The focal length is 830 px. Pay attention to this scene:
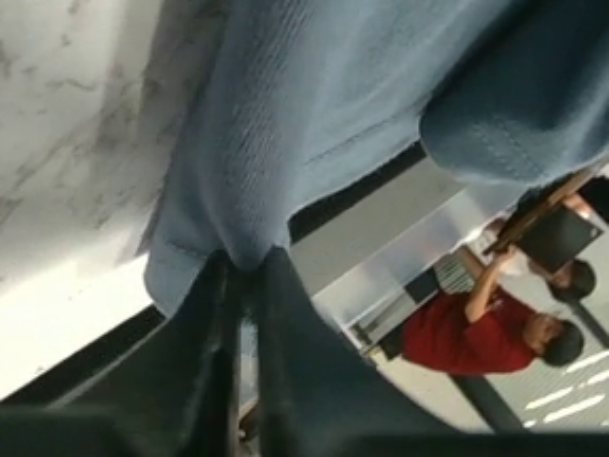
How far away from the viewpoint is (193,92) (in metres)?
0.118

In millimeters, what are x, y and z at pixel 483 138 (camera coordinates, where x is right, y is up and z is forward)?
(38, 19, 178)

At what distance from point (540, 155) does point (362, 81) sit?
0.168 feet

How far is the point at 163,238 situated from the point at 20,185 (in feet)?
0.159

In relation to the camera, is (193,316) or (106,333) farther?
(106,333)

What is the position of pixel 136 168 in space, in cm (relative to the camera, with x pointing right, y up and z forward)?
(-2.7, 1.0, 12.9)

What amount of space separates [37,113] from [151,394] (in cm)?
3.5

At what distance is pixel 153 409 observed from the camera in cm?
7.8

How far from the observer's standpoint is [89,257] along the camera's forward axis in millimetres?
150

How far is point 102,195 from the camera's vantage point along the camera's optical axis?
0.129 m

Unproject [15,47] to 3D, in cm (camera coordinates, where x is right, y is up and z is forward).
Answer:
(-2.9, 1.8, 7.9)

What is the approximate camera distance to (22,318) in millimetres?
154

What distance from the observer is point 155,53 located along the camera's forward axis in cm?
10.0

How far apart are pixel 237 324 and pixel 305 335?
0.013 meters

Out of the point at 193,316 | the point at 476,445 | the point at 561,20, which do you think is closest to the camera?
the point at 476,445

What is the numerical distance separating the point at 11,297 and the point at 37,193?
35 millimetres

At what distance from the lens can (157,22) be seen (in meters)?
0.094

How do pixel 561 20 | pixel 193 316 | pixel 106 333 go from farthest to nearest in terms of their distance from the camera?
pixel 106 333
pixel 561 20
pixel 193 316

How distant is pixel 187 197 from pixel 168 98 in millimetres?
27

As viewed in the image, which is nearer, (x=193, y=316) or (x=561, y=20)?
(x=193, y=316)

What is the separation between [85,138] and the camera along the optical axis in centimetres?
10.7

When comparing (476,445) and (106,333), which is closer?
(476,445)

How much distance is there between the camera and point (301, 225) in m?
0.259
